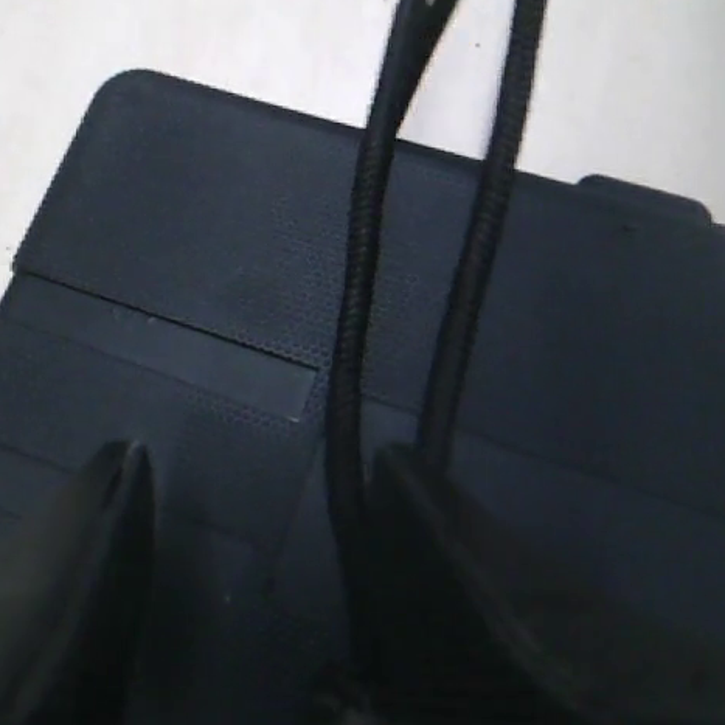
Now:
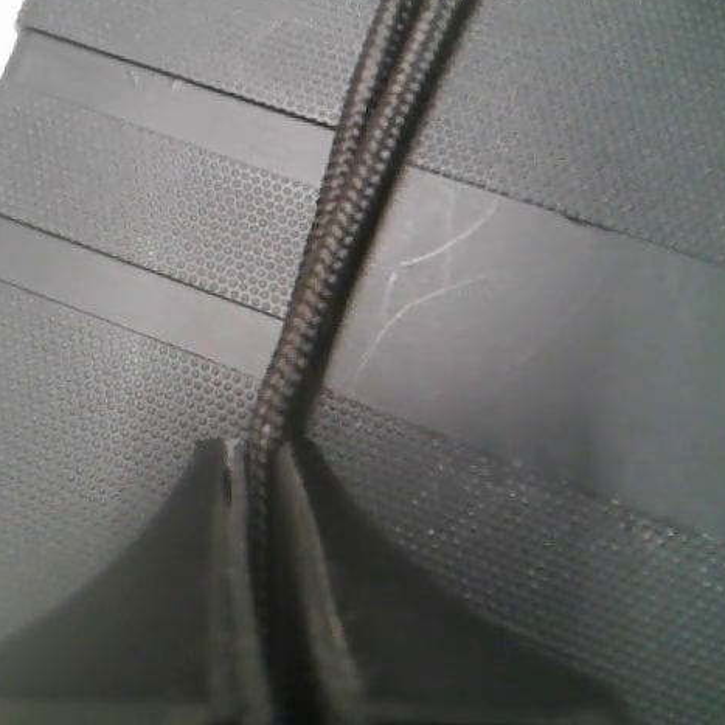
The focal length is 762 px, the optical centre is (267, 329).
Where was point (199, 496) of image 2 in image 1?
on the gripper
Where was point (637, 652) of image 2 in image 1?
out of view
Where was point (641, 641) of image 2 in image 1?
out of view
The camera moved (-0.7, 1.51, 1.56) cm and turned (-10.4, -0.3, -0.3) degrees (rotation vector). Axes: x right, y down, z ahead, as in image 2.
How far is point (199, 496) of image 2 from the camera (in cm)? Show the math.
Match in image 1: it moves with the camera, so can't triangulate
Depth by eye ~ 9.5 cm
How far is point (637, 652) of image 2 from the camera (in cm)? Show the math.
Match in image 1: out of view, so can't triangulate
Depth by eye ~ 12.4 cm
